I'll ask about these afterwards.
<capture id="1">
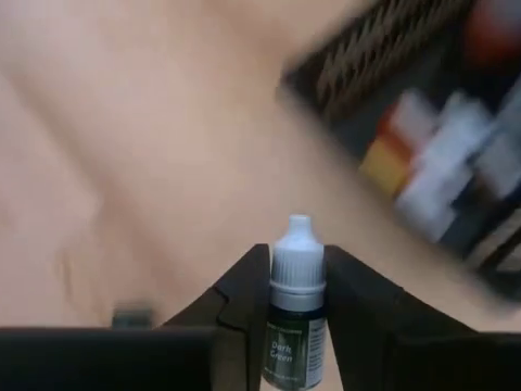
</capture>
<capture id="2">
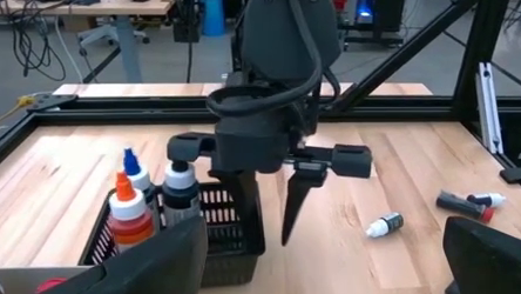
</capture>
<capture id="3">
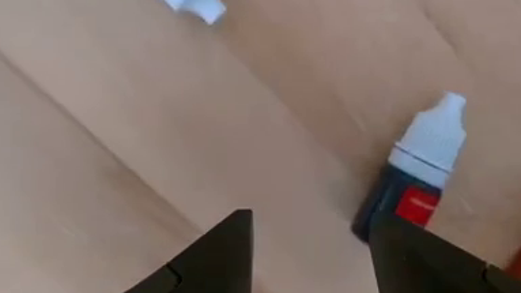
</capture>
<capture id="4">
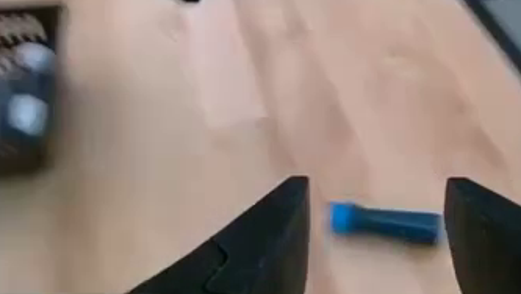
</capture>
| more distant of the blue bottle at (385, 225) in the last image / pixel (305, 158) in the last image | pixel (305, 158) in the last image |
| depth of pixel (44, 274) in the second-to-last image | 13.5 centimetres |
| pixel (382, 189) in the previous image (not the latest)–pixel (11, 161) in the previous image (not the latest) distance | 10.9 centimetres |
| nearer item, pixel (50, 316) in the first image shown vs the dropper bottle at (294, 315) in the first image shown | the dropper bottle at (294, 315) in the first image shown |
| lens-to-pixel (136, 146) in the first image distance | 20.1 centimetres |
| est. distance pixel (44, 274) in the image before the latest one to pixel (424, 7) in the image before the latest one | 13.8 centimetres |
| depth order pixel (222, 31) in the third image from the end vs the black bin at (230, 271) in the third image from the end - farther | pixel (222, 31) in the third image from the end |
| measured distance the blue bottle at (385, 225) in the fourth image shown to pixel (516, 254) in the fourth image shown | 22.0 centimetres |
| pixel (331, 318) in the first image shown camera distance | 9.1 centimetres |
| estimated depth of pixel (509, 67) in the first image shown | 14.7 centimetres |
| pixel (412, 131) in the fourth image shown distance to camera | 34.0 centimetres |
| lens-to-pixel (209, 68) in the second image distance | 319.7 centimetres |
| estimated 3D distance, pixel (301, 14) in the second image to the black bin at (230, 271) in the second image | 23.0 centimetres |
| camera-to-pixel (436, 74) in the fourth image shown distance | 37.3 centimetres |
